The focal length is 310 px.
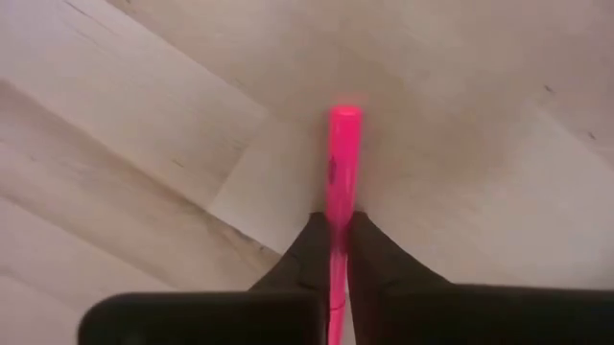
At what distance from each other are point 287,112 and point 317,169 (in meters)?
0.02

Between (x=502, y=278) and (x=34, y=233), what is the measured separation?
190mm

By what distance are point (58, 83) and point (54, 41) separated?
1.3 cm

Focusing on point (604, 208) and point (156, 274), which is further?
point (156, 274)

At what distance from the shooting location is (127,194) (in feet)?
0.38

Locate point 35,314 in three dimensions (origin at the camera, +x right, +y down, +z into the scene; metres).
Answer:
(-0.134, 0.070, 0.154)

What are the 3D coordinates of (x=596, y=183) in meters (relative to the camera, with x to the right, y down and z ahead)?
(0.093, 0.003, 0.098)

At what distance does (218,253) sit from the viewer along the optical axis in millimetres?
125

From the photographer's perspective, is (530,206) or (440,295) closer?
(440,295)

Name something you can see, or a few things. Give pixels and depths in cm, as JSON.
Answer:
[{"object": "pink marker", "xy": [342, 163], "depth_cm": 9.7}]

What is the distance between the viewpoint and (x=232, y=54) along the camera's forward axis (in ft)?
0.29

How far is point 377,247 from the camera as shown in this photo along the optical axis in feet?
0.26

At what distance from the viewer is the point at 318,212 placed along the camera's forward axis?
0.353 ft

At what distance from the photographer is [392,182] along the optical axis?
0.341 ft

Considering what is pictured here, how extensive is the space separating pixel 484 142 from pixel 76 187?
0.14 metres

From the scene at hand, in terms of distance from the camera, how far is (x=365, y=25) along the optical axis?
0.08 meters

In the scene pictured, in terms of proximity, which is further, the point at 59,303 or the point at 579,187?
the point at 59,303

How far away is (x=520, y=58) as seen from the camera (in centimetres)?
8.4
